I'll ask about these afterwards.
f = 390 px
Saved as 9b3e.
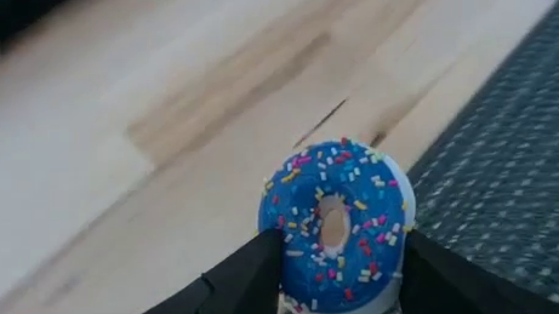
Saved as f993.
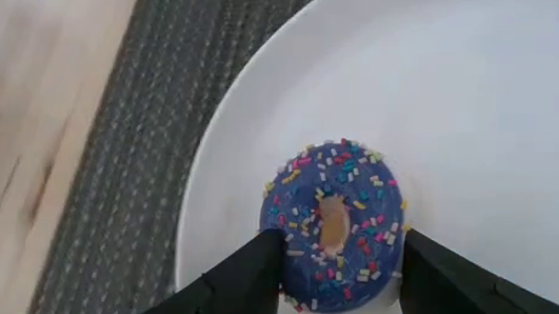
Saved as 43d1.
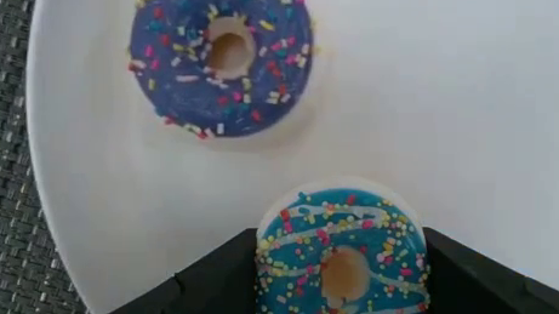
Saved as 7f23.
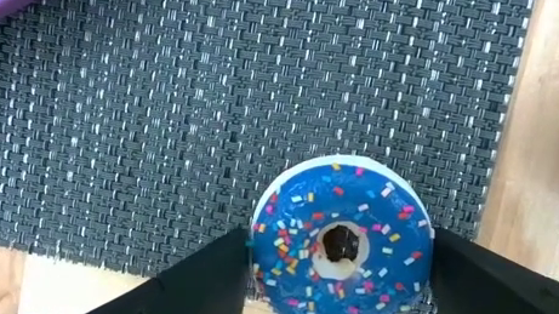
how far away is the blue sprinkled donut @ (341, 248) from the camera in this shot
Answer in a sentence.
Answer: Seen from the camera, the blue sprinkled donut @ (341, 248) lies at a depth of 10.0 cm.
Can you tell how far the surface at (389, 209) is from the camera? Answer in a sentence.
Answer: The z-distance from the camera to the surface at (389, 209) is 9.2 cm.
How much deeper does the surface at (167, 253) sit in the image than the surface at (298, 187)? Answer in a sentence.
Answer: The depth offset of the surface at (167, 253) relative to the surface at (298, 187) is 2.7 cm.
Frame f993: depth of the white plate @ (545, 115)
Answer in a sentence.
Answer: From where the picture was taken, the white plate @ (545, 115) is about 11.8 cm away.
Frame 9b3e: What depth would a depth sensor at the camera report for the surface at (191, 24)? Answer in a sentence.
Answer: The camera depth at the surface at (191, 24) is 17.5 cm.
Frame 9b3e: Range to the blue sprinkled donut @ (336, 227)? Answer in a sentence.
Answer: From where the picture was taken, the blue sprinkled donut @ (336, 227) is about 10.3 cm away.
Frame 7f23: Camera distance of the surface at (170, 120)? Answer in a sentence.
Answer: The depth of the surface at (170, 120) is 11.9 cm.
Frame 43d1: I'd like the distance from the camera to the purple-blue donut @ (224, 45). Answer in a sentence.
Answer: The distance from the camera to the purple-blue donut @ (224, 45) is 9.7 cm.
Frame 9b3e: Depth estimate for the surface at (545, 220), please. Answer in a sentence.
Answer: The distance from the camera to the surface at (545, 220) is 12.7 cm.
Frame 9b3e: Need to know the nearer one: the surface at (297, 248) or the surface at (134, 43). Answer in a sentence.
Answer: Comparing the surface at (297, 248) and the surface at (134, 43), the smaller distance from the camera belongs to the surface at (297, 248).
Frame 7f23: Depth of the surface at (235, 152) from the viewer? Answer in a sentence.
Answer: From the lens, the surface at (235, 152) is about 11.7 cm away.
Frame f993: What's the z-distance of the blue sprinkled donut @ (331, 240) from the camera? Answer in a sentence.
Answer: The blue sprinkled donut @ (331, 240) is at a depth of 9.9 cm.
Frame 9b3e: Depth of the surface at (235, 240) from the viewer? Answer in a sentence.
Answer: The estimated depth of the surface at (235, 240) from the camera is 13.3 cm.
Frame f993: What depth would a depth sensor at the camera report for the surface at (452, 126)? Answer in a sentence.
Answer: The range from the camera to the surface at (452, 126) is 12.5 cm.
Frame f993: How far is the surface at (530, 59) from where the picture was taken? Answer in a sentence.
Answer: From the lens, the surface at (530, 59) is about 12.6 cm away.
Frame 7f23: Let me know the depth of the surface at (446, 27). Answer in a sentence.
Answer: The depth of the surface at (446, 27) is 10.8 cm.
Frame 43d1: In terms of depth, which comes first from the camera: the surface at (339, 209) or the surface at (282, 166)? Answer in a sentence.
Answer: Depth-wise, of the surface at (339, 209) and the surface at (282, 166), the nearer is the surface at (339, 209).
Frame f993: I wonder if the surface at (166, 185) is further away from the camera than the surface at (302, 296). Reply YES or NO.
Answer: YES.
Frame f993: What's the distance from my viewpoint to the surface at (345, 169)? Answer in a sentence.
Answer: The image puts the surface at (345, 169) at a depth of 10.3 cm.
